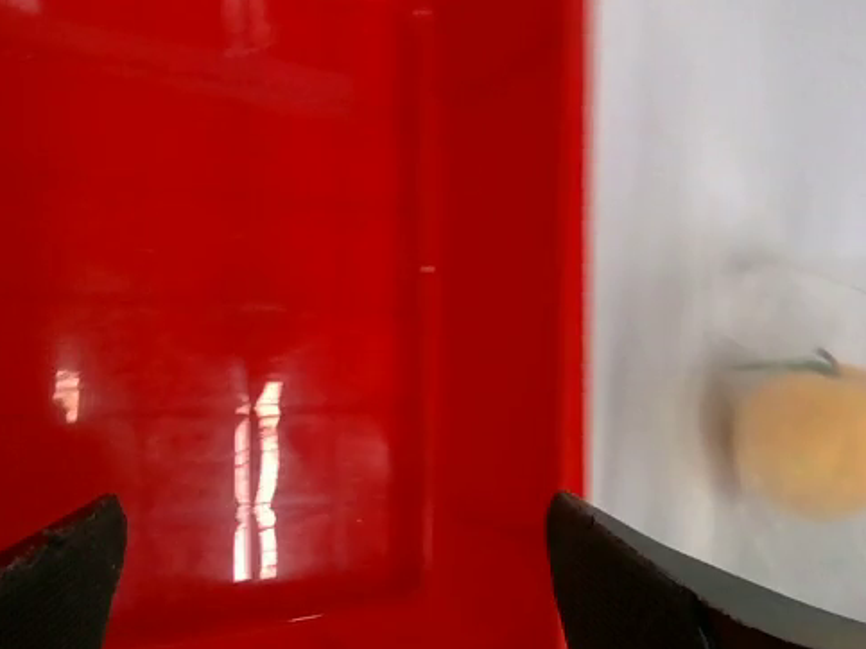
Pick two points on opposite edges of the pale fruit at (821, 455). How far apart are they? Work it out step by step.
Real size ≈ 8.0 cm
Opposite edges: (821, 372), (821, 517)
Apparent size = 517 − 372 = 145 px
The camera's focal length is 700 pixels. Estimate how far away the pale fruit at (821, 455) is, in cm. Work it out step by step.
Distance = focal length × real size ÷ apparent size = 700 × 8.0 ÷ 145 = 38.6 cm
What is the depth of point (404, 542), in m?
0.297
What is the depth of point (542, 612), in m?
0.249
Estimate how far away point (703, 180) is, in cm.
37.2
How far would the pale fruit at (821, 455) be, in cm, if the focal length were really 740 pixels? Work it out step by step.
Distance = focal length × real size ÷ apparent size = 740 × 8.0 ÷ 145 = 40.8 cm
